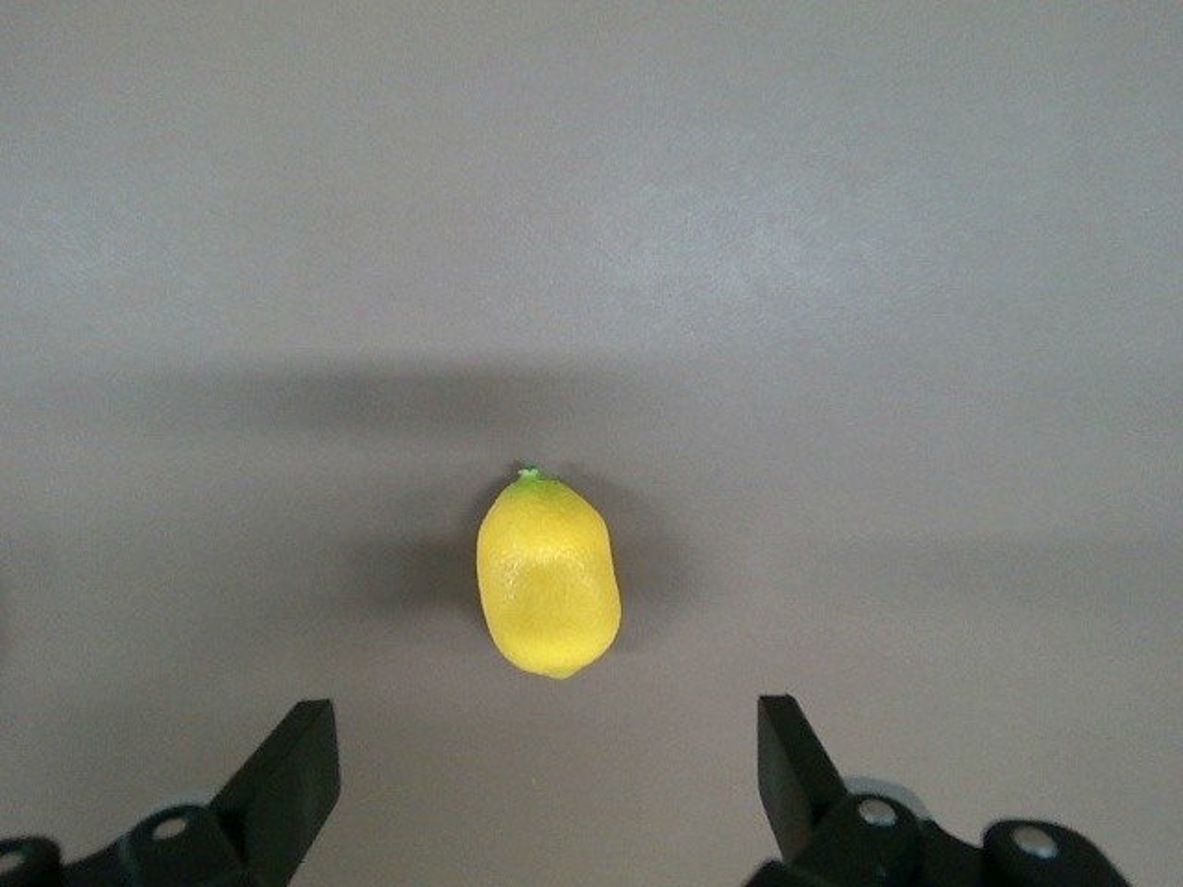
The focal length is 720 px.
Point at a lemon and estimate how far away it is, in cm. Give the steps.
Pixel: (544, 553)
Endpoints: (526, 466), (564, 677)
Size in pixels = √((564 − 526)² + (677 − 466)²) = 214 px
Physical size ≈ 9.4 cm
Distance from the camera = focal length × physical size ÷ size in pixels = 720 × 9.4 ÷ 214 = 31.6 cm
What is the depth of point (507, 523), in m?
0.302
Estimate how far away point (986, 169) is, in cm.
31.1
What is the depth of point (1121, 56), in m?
0.303
